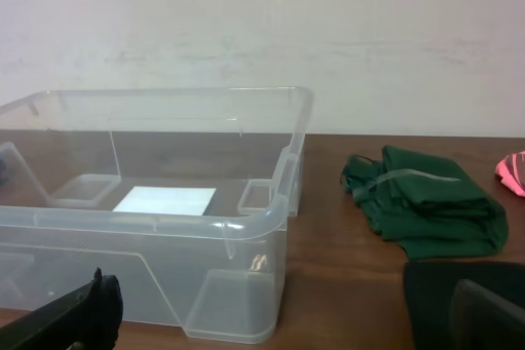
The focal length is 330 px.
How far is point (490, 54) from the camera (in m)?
0.511
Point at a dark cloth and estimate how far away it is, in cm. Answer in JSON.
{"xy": [428, 209], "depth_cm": 33.7}
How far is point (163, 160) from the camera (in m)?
0.493
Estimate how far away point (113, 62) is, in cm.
61.7
